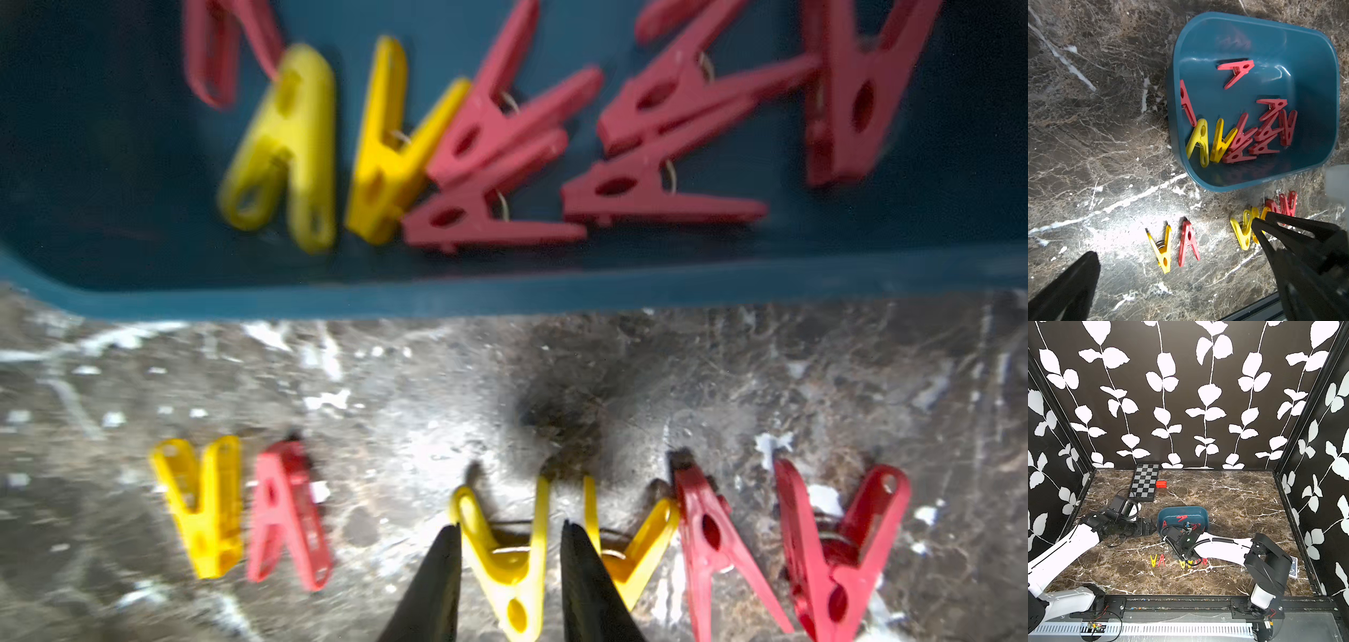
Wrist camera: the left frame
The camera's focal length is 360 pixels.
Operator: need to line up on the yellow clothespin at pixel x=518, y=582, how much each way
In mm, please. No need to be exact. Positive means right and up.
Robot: [3, -39]
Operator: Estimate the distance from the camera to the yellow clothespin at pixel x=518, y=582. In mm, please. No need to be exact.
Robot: 123
